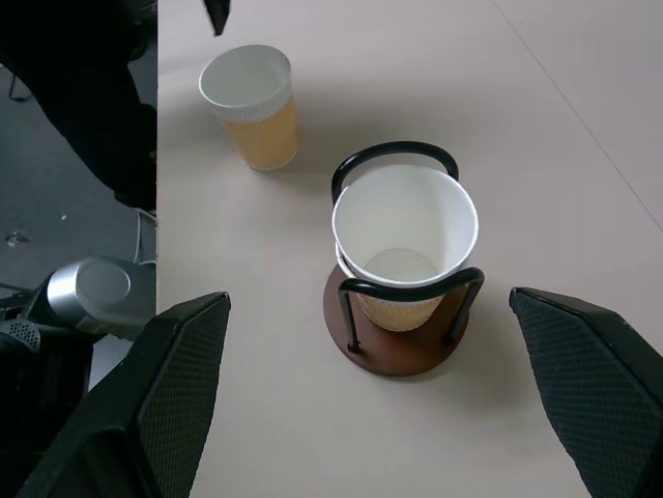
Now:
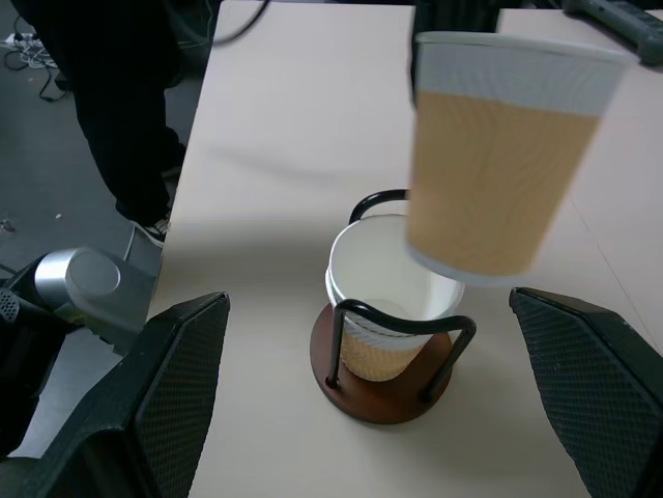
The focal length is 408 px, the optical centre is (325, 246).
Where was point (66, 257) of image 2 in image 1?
[72, 273]
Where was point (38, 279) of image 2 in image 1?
[52, 299]
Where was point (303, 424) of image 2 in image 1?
[331, 393]
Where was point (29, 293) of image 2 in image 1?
[46, 315]
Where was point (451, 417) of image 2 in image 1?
[475, 356]
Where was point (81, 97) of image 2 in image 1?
[43, 96]
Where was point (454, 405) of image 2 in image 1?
[476, 343]
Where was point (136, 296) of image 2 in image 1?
[150, 291]
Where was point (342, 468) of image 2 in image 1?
[377, 426]
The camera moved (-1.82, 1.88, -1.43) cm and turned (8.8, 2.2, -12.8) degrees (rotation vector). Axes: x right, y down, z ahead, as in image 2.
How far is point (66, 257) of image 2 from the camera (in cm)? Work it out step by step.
Match in image 1: (72, 273)
Lens distortion: small
With the camera's turn undone = (72, 273) rotated by (-8.8, -2.2, 12.8) degrees = (40, 277)
Parallax in x = 40 - 66 = -26 px
Pixels from centre = 40 - 325 = -285 px
Depth = (focal length * move right - pixels from centre * move ahead) / parallax = (408 * (-1.82) - (-285) * (-1.43)) / (-26) = (-742.56 - 407.55) / (-26) = -1150.11 / (-26) = 44.2 cm
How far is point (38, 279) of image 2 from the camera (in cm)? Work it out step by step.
Match in image 1: (52, 299)
Lens distortion: small
With the camera's turn undone = (52, 299) rotated by (-8.8, -2.2, 12.8) degrees = (10, 299)
Parallax in x = 10 - 38 = -28 px
Pixels from centre = 10 - 325 = -315 px
Depth = (focal length * move right - pixels from centre * move ahead) / parallax = (408 * (-1.82) - (-315) * (-1.43)) / (-28) = (-742.56 - 450.45) / (-28) = -1193.01 / (-28) = 42.6 cm
